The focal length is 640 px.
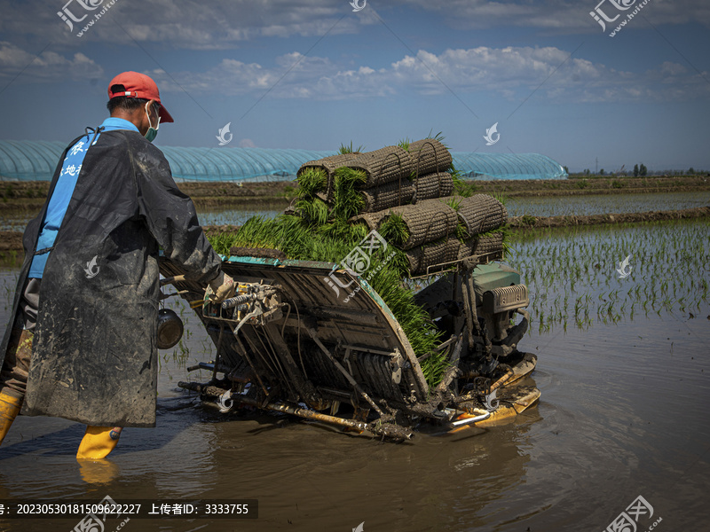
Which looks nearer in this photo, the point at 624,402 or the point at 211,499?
the point at 211,499

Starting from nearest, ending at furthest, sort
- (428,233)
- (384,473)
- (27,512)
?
(27,512)
(384,473)
(428,233)

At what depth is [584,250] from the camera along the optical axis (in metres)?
13.2

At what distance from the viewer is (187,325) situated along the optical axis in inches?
295

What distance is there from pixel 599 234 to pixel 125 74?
14.8 meters

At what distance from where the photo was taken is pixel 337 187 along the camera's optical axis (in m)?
4.34

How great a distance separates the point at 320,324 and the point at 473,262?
1.32 meters

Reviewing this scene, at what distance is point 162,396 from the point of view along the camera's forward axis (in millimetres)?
5050

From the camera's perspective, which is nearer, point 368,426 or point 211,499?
point 211,499

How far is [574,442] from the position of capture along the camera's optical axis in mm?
4197

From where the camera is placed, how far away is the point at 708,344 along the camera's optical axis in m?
6.66

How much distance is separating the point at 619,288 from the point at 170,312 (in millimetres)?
7989

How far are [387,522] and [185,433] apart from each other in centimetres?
176

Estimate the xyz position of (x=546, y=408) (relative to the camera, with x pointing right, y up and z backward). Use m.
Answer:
(1.47, -1.10, -4.89)

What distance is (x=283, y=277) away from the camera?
363 centimetres

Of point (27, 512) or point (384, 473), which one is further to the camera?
point (384, 473)

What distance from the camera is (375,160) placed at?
4.34m

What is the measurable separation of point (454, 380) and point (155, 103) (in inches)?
100

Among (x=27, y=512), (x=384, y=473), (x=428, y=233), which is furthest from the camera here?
(x=428, y=233)

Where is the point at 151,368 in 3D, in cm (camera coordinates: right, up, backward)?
(-98, -49, -307)

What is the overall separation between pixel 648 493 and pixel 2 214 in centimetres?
1783

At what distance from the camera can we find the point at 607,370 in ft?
19.3

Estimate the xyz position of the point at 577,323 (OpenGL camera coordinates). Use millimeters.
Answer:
(2672, -688, -7630)
